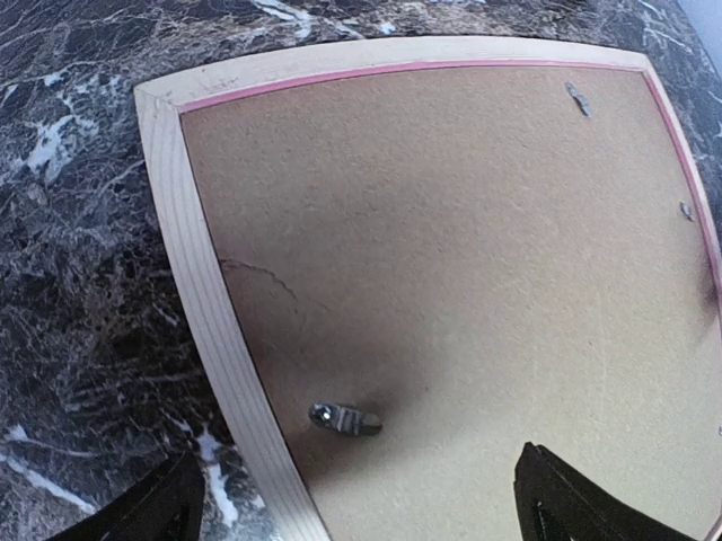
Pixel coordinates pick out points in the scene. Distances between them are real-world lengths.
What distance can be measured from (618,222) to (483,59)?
0.374 feet

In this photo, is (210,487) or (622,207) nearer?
(210,487)

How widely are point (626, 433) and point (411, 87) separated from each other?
0.684 ft

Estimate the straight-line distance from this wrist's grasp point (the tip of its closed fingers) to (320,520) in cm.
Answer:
4.8

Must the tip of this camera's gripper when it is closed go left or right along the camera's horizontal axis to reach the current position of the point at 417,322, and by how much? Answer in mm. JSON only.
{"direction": "right", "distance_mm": 22}

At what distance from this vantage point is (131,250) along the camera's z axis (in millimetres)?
121

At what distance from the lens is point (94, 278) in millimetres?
116

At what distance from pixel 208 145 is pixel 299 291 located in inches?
2.53

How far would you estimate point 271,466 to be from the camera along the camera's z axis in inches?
4.82

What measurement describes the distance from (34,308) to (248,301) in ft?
0.275

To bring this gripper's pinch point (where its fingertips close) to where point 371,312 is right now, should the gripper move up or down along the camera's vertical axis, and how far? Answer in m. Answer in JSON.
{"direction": "up", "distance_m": 0.039}

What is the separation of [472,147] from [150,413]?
165mm

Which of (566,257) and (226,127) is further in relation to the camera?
(566,257)

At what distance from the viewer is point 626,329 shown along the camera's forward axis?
0.168 metres

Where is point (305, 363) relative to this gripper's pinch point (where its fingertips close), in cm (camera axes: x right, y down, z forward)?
(-1.8, -2.2, 3.9)

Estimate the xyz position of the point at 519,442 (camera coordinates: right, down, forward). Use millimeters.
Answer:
(72, 73, 143)

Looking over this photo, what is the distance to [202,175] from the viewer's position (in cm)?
13.1

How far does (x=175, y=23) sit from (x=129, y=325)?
129 millimetres

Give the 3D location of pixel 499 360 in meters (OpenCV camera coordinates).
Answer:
(0.060, 0.036, 0.146)

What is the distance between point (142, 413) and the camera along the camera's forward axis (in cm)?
11.6

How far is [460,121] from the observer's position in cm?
15.8

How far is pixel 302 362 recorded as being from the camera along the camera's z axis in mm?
131

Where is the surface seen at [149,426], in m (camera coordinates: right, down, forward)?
(-0.071, 0.054, 0.116)

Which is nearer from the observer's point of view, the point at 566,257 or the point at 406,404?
the point at 406,404

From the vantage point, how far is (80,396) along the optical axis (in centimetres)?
11.0
